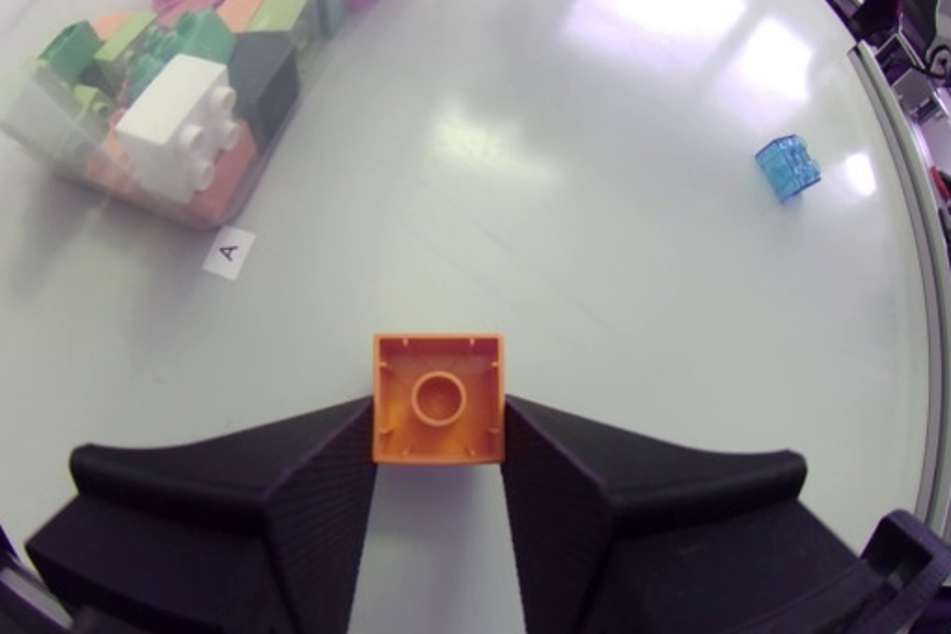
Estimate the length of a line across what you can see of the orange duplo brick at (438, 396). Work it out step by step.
True span: about 3.3 cm
Endpoints: (438, 334), (438, 463)
Apparent span = 463 - 334 = 129 px
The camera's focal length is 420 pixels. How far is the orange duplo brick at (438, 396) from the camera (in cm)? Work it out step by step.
Distance from the camera = focal length * true span / apparent span = 420 * 3.3 / 129 = 10.7 cm
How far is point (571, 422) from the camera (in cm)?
7.7
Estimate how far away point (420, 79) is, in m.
0.167
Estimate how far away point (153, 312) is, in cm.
12.9
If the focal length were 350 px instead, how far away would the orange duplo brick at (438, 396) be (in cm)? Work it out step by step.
Distance from the camera = focal length * true span / apparent span = 350 * 3.3 / 129 = 9.0 cm
